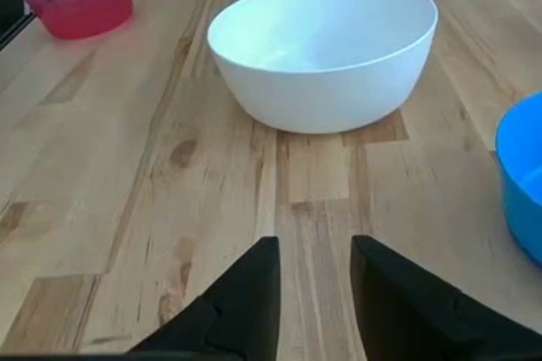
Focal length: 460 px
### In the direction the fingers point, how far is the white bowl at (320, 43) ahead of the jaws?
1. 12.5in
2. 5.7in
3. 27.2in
1.

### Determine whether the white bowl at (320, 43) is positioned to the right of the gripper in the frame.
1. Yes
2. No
1.

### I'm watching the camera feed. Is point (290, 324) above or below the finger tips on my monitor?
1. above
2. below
2.

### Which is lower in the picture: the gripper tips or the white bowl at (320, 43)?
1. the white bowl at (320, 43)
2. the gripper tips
2.

